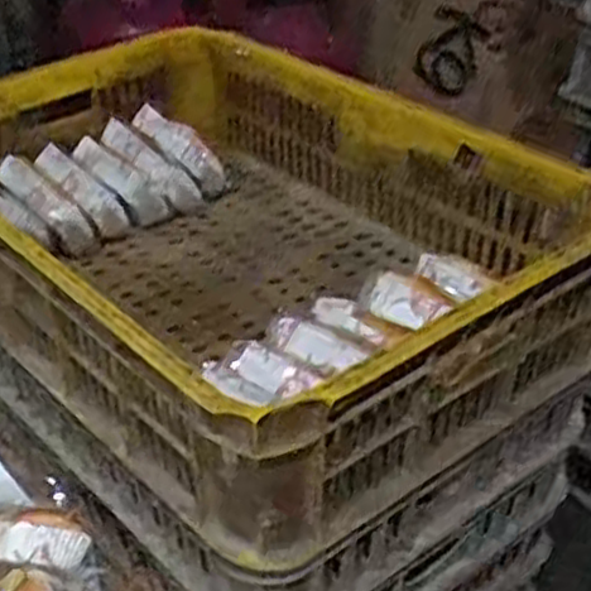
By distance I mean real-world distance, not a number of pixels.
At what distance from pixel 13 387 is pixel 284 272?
11.50 inches

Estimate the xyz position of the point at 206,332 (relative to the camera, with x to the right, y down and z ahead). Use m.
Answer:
(-0.086, 0.036, 0.894)

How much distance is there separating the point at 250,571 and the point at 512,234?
443 mm

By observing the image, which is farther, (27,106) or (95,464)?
(27,106)

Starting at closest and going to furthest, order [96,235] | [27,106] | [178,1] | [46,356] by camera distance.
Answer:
[46,356] → [96,235] → [27,106] → [178,1]

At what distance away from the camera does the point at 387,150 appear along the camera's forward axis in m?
0.996

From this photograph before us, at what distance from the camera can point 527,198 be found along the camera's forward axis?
869mm

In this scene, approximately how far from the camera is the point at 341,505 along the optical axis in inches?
25.65

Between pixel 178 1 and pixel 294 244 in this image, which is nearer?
pixel 294 244

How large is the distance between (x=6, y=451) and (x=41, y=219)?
236 millimetres

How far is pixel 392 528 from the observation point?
28.68 inches

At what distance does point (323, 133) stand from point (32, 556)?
1.866 ft

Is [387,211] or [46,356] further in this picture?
[387,211]

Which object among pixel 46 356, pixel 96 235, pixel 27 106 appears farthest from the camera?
pixel 27 106

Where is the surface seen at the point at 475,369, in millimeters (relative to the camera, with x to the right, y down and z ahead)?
(131, 54, 687)

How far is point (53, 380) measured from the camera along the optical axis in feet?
2.514

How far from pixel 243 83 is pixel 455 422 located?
526 millimetres

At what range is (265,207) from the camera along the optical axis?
3.467 feet

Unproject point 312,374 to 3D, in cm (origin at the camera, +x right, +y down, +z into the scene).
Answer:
(1.3, 5.9, 69.0)

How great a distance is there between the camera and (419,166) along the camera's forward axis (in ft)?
3.136

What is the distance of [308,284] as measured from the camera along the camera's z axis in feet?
3.029

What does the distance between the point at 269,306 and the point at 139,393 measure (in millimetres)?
259

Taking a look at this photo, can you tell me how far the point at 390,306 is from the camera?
0.819m
